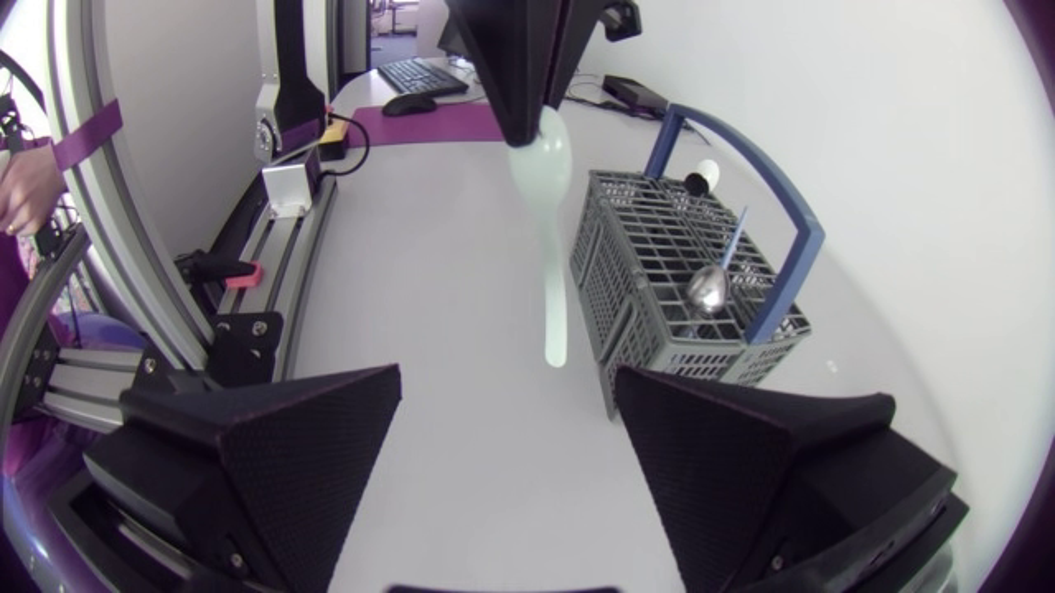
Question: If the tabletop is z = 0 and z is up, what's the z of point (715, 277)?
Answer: 5.6in

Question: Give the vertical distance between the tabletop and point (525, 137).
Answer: 9.1in

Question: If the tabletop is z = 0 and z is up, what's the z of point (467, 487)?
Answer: 0.0in

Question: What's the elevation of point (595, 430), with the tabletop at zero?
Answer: 0.0in

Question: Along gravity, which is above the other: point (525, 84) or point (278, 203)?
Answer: point (525, 84)

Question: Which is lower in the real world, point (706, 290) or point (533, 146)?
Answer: point (706, 290)

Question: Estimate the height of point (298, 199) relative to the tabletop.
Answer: 2.1in

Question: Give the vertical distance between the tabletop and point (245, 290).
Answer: 1.5in

